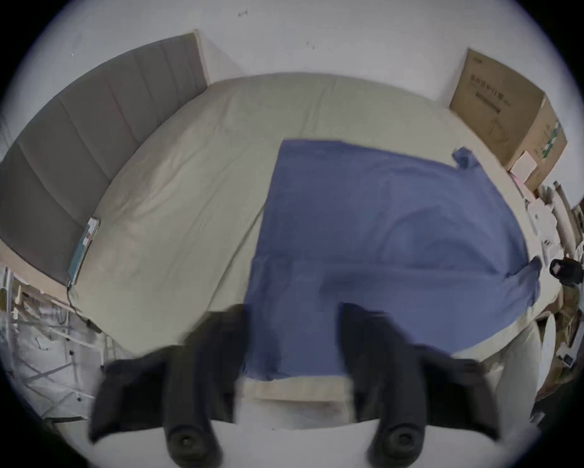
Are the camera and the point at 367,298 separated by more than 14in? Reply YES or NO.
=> NO
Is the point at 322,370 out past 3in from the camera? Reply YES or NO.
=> YES
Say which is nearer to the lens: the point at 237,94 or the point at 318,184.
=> the point at 318,184
